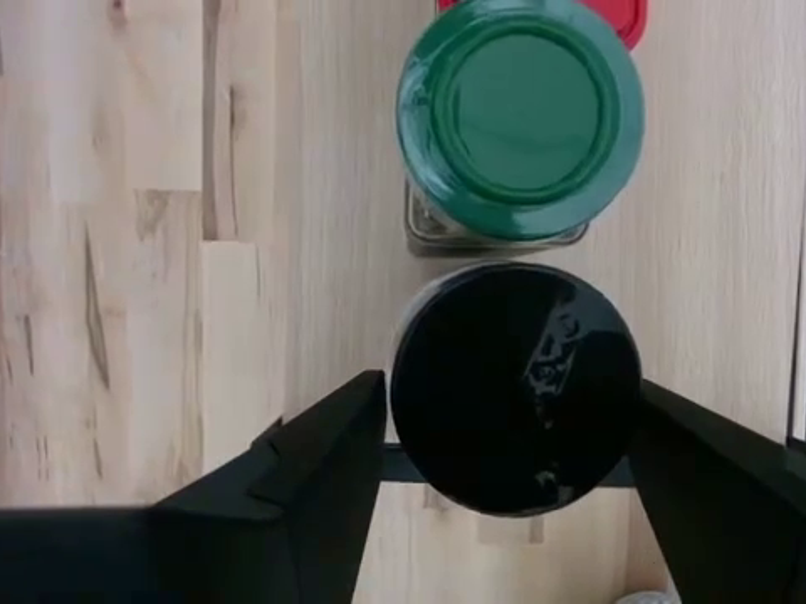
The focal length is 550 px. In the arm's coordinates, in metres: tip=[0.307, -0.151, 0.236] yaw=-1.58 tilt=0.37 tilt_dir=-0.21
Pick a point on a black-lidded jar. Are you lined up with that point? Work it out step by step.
Black-lidded jar: pixel (516, 385)
Where the gripper would land: (507, 400)
Gap right in the image ≈ -0.001 m
Gap up in the image ≈ 0.005 m
Image right, in the arm's axes = (cos(yaw), sin(yaw)) = (cos(-1.58), sin(-1.58)) = (-0.009, -1.000)
Image up, in the arm's axes = (-sin(yaw), cos(yaw)) = (1.000, -0.009)
Move = gap right * image right + gap up * image up = -0.001 * (-0.009, -1.000) + 0.005 * (1.000, -0.009) = (0.005, 0.001) m
New position = tip + move = (0.307, -0.151) + (0.005, 0.001) = (0.312, -0.150) m
Length of the move = sqrt(0.005^2 + 0.001^2) = 0.005 m
Lined up (within 0.02 m)? 0.005 < 0.02, so yes
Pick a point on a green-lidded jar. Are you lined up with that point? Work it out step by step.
Green-lidded jar: pixel (521, 113)
Where the gripper would land: (507, 400)
Gap right in the image ≈ 0.001 m
Gap up in the image ≈ 0.053 m
Image right, in the arm's axes = (cos(yaw), sin(yaw)) = (cos(-1.58), sin(-1.58)) = (-0.009, -1.000)
Image up, in the arm's axes = (-sin(yaw), cos(yaw)) = (1.000, -0.009)
Move = gap right * image right + gap up * image up = 0.001 * (-0.009, -1.000) + 0.053 * (1.000, -0.009) = (0.053, -0.001) m
New position = tip + move = (0.307, -0.151) + (0.053, -0.001) = (0.360, -0.152) m
Length of the move = sqrt(0.053^2 + (-0.001)^2) = 0.053 m
Lined up (within 0.02 m)? 0.053 >= 0.02, so no
